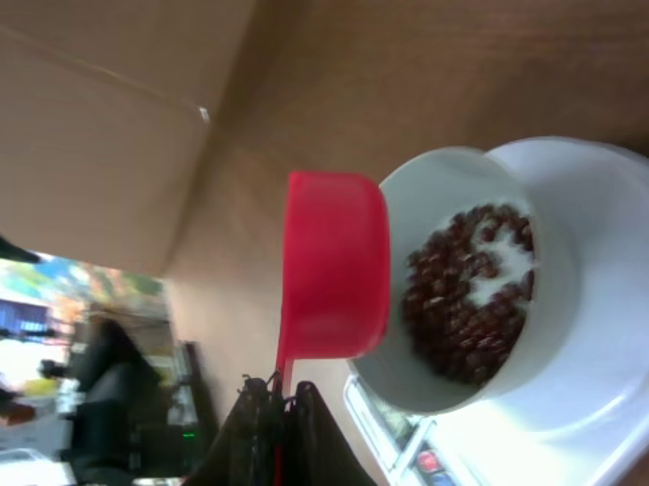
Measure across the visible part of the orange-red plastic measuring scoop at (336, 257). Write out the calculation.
Physical size ≈ 4.8 cm
Endpoints: (331, 357), (342, 173)
Size in the image = √((342 − 331)² + (357 − 173)²) = 184 px
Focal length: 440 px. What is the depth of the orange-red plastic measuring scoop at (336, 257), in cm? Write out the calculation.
Distance from the camera = focal length × physical size ÷ size in the image = 440 × 4.8 ÷ 184 = 11.5 cm
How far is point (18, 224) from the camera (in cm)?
91.6
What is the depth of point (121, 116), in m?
0.895
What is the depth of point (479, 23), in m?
0.320
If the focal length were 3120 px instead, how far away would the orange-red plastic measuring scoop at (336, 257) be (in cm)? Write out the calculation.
Distance from the camera = focal length × physical size ÷ size in the image = 3120 × 4.8 ÷ 184 = 81.4 cm
